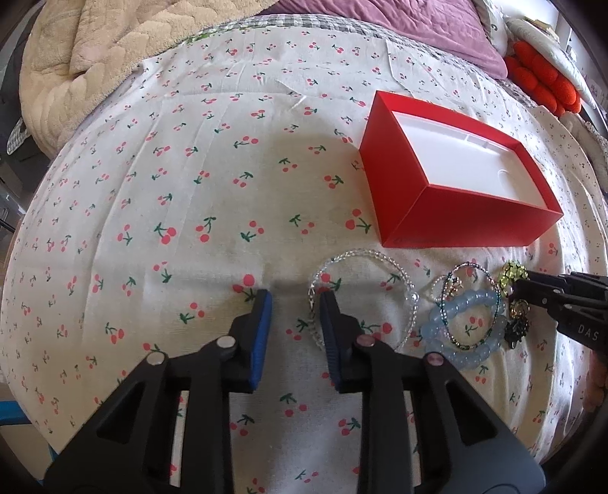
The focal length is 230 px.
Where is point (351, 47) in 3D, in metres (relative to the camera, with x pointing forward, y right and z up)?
(0.255, 0.086, 0.287)

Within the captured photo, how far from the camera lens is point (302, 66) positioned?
223mm

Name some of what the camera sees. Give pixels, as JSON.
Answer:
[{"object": "orange cushion", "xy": [540, 88]}, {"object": "beige blanket", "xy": [76, 57]}, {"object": "clear bead bracelet", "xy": [364, 255]}, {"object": "light-blue bead bracelet", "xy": [469, 355]}, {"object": "green bead bracelet", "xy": [510, 274]}, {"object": "dark charm", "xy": [516, 326]}]

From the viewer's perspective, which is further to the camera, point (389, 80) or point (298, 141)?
point (389, 80)

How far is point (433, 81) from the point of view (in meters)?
0.265

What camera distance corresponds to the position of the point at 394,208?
117mm

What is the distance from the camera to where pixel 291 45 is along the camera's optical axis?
24.9cm

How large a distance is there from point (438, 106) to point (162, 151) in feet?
0.744

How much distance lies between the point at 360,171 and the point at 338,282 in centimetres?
8.3

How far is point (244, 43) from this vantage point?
0.812 ft

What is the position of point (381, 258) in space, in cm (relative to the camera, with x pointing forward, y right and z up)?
(12.8, 5.0, -1.1)

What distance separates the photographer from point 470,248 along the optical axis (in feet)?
0.453

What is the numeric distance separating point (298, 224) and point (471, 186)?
121mm

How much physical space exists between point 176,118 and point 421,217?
22.6cm

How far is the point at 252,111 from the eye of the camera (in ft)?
0.608

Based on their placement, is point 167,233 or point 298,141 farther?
point 298,141

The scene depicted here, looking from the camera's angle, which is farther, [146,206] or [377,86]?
[377,86]

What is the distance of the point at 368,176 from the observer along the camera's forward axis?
15.5cm
